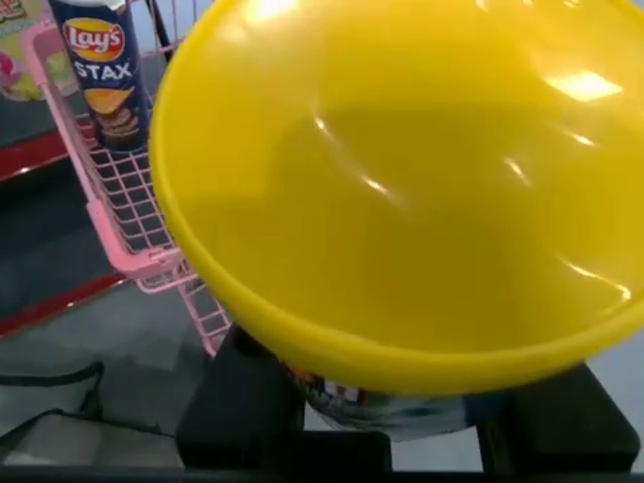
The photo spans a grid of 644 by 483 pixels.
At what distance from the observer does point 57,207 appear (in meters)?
1.049

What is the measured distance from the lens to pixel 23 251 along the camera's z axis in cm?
101.6

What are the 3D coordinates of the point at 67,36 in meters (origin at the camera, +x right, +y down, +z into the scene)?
(-0.231, -0.186, 0.415)

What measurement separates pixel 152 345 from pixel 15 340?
0.976 ft

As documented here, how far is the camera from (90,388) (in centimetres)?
101.7

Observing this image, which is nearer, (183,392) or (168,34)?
(168,34)

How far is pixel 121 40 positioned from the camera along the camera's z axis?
42.5 cm

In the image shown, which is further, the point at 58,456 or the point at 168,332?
the point at 168,332

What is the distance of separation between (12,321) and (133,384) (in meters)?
0.286

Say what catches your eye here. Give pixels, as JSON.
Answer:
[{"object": "yellow lid", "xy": [455, 188]}]

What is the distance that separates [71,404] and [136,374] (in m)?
0.142

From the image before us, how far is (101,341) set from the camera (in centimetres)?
105.5

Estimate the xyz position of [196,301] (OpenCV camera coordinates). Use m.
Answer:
(-0.296, 0.144, 1.064)

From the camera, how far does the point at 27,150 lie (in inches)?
26.74

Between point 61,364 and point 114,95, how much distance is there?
801 mm

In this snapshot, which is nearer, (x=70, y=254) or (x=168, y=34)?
(x=168, y=34)

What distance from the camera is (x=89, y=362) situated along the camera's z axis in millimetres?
1041

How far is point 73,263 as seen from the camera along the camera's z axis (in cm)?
101.6
